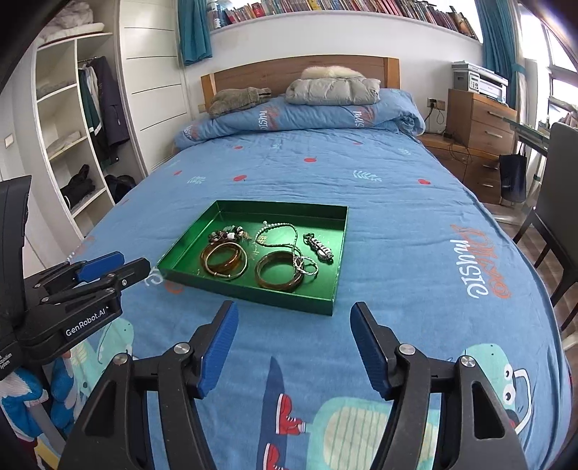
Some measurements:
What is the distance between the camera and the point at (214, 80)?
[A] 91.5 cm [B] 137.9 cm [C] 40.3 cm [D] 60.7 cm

B

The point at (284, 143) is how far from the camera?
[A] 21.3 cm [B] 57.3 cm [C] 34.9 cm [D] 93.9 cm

D

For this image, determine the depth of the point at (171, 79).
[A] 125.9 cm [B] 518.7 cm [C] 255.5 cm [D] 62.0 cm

A

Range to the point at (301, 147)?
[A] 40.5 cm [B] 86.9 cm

B

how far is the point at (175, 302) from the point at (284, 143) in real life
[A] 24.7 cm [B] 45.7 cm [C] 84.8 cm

C

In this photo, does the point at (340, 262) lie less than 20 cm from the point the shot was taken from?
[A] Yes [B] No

B

